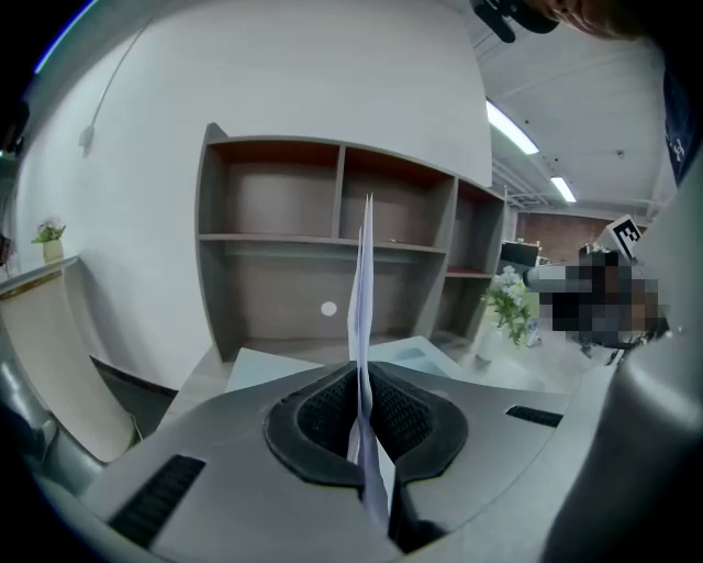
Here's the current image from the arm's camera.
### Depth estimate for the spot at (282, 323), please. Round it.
Around 0.50 m

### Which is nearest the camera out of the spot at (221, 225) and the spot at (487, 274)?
The spot at (221, 225)

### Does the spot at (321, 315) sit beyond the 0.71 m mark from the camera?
No

